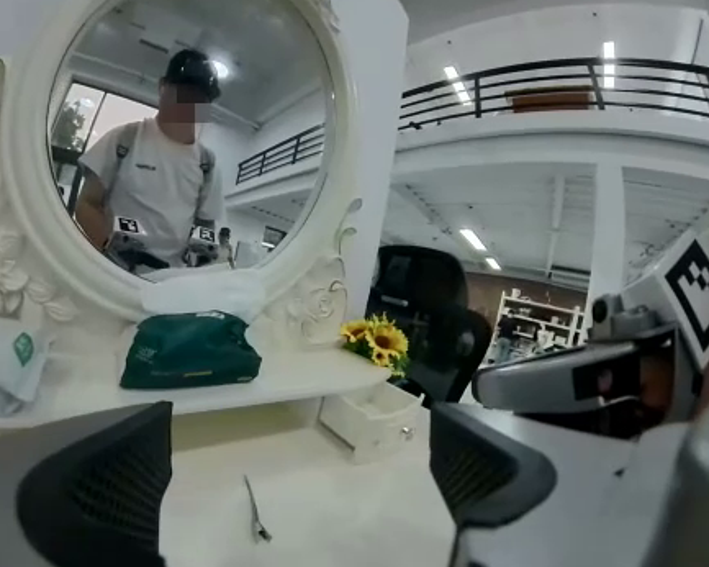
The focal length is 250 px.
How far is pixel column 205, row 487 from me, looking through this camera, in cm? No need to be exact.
18 centimetres.

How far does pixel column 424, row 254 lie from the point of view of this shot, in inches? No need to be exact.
28 inches.

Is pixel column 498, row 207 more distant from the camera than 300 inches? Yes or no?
No.

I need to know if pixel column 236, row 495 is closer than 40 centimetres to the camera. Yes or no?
Yes.

